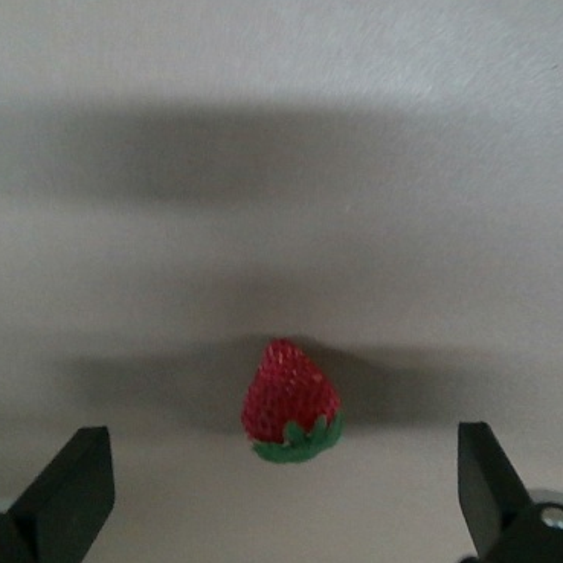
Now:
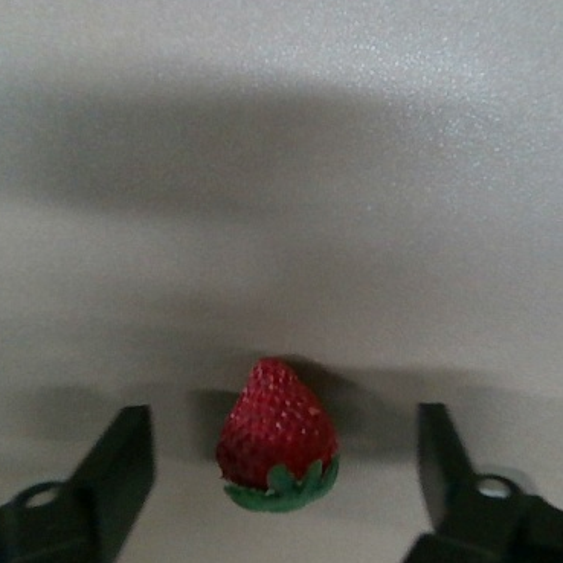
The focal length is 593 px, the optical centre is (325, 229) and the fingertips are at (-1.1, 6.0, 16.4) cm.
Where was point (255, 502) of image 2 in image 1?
[276, 454]
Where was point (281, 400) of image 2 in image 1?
[289, 371]
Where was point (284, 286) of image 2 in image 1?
[285, 272]
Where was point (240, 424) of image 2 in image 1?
[257, 394]
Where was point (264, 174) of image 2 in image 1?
[262, 181]
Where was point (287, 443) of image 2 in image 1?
[297, 404]
